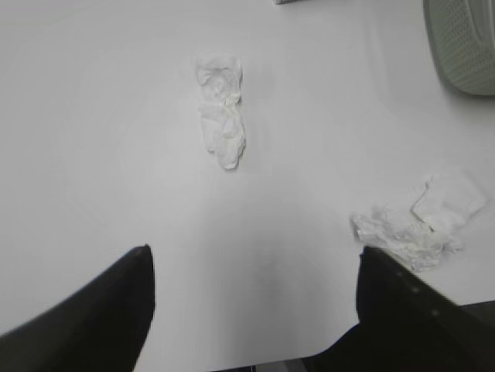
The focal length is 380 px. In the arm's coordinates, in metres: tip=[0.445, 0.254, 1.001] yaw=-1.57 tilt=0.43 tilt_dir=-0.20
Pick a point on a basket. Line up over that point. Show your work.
Basket: pixel (463, 46)
Spot straight below the gripper: (228, 221)
Error right in the picture ~ 0.186 m
Error up in the picture ~ 0.144 m
Picture right, in the arm's axes = (cos(yaw), sin(yaw)) = (cos(-1.57), sin(-1.57)) = (0.001, -1.000)
Picture up, in the arm's axes = (-sin(yaw), cos(yaw)) = (1.000, 0.001)
Move = error right * picture right + error up * picture up = 0.186 * (0.001, -1.000) + 0.144 * (1.000, 0.001) = (0.144, -0.186) m
Goal = tip + move = (0.445, 0.254) + (0.144, -0.186) = (0.589, 0.068) m
Length of the move = sqrt(0.144**2 + (-0.186)**2) = 0.235 m
Already lined up (within 0.02 m)? 0.235 >= 0.02, so no
